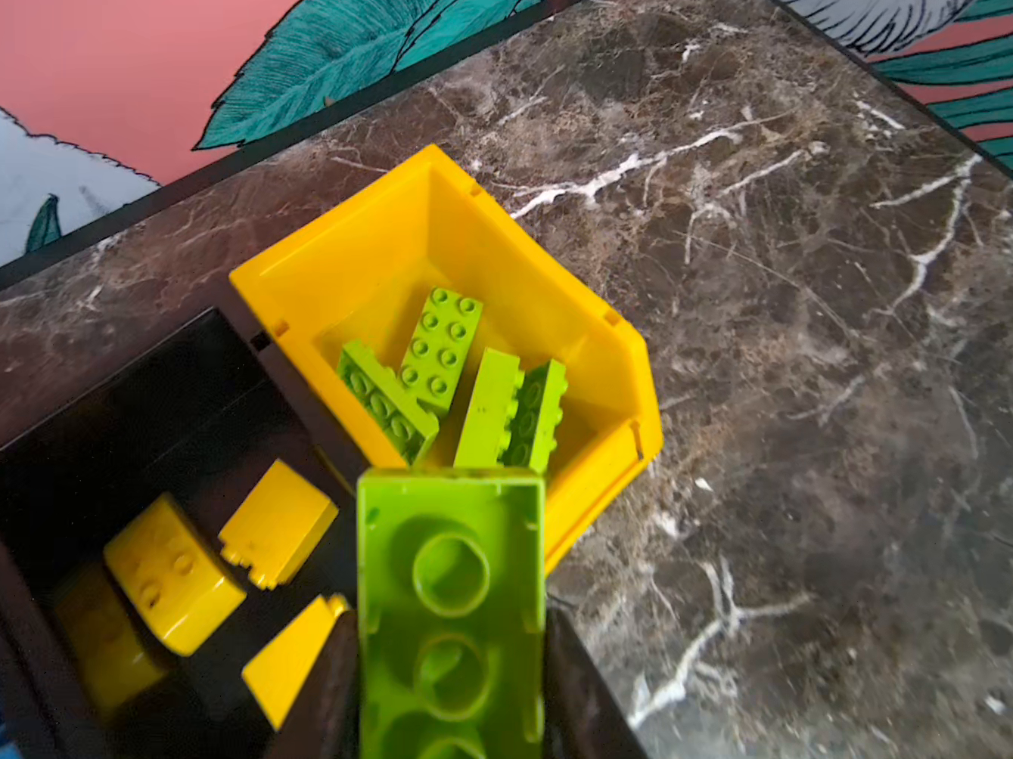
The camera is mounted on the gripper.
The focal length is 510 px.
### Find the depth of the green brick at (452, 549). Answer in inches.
3.4 in

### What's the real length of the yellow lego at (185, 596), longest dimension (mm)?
60 mm

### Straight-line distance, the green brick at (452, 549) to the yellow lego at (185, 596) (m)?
0.187 m

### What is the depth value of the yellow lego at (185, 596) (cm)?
21.8 cm

